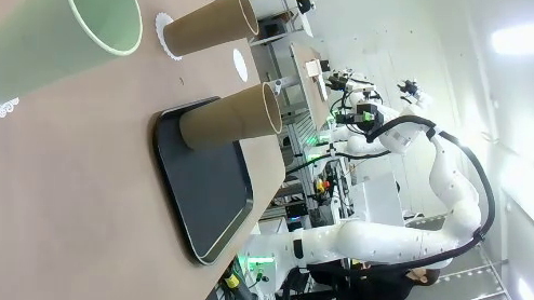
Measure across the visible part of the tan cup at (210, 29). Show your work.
True span ≈ 7.1 cm
Edge pixels: (203, 6), (215, 45)
Span in the image = sqrt((215 - 203)^2 + (45 - 6)^2) = 41 px
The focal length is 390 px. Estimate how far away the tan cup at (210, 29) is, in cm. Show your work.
Depth = focal length * true span / span in the image = 390 * 7.1 / 41 = 67.5 cm
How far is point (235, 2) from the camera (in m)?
0.605
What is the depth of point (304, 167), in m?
2.564
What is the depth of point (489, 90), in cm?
303.7
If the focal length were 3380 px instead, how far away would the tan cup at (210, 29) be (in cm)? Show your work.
Depth = focal length * true span / span in the image = 3380 * 7.1 / 41 = 585.3 cm
